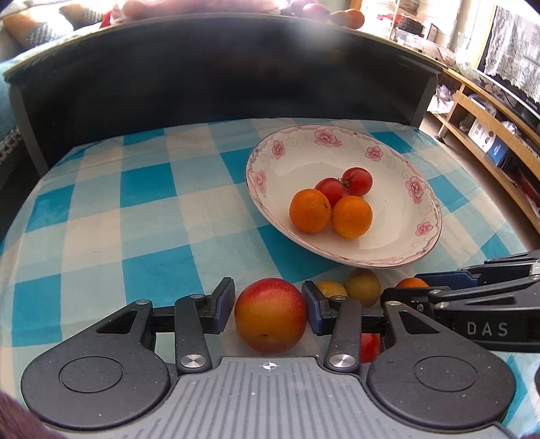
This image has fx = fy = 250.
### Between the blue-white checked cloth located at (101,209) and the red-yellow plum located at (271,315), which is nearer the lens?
The red-yellow plum

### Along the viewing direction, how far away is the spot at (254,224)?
20.8 centimeters

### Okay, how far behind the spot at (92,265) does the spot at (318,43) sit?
8.5 centimeters

